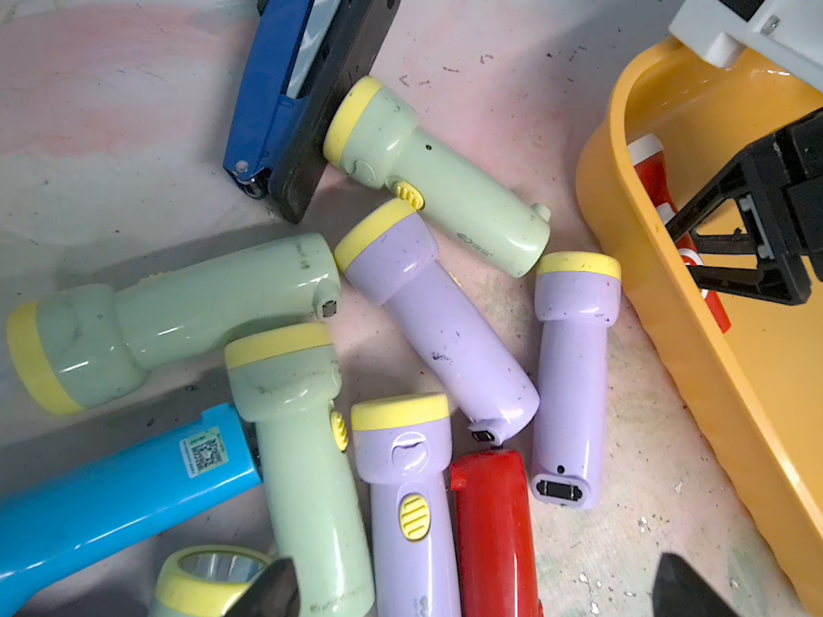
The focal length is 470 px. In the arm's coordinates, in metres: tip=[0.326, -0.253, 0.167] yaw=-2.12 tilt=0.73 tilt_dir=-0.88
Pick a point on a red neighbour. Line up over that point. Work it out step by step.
Red neighbour: pixel (498, 559)
Going straight down, the gripper lands at: (399, 477)
Error right in the picture ≈ 0.047 m
Error up in the picture ≈ -0.036 m
Picture right, in the arm's axes = (cos(yaw), sin(yaw)) = (cos(-2.12), sin(-2.12)) = (-0.522, -0.853)
Picture up, in the arm's axes = (-sin(yaw), cos(yaw)) = (0.853, -0.522)
Move = error right × picture right + error up × picture up = 0.047 × (-0.522, -0.853) + (-0.036) × (0.853, -0.522) = (-0.055, -0.021) m
Target = tip + move = (0.326, -0.253) + (-0.055, -0.021) = (0.271, -0.274) m
Distance to move = √((-0.055)² + (-0.021)²) = 0.059 m
Lined up before the move (within 0.02 m)? 0.059 ≥ 0.02, so no
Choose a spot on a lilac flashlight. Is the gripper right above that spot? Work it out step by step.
Lilac flashlight: pixel (415, 536)
Going straight down, the gripper lands at: (399, 477)
Error right in the picture ≈ 0.007 m
Error up in the picture ≈ -0.024 m
Picture right, in the arm's axes = (cos(yaw), sin(yaw)) = (cos(-2.12), sin(-2.12)) = (-0.522, -0.853)
Picture up, in the arm's axes = (-sin(yaw), cos(yaw)) = (0.853, -0.522)
Move = error right × picture right + error up × picture up = 0.007 × (-0.522, -0.853) + (-0.024) × (0.853, -0.522) = (-0.024, 0.007) m
Target = tip + move = (0.326, -0.253) + (-0.024, 0.007) = (0.302, -0.246) m
Distance to move = √((-0.024)² + 0.007²) = 0.025 m
Lined up (within 0.02 m)? 0.025 ≥ 0.02, so no
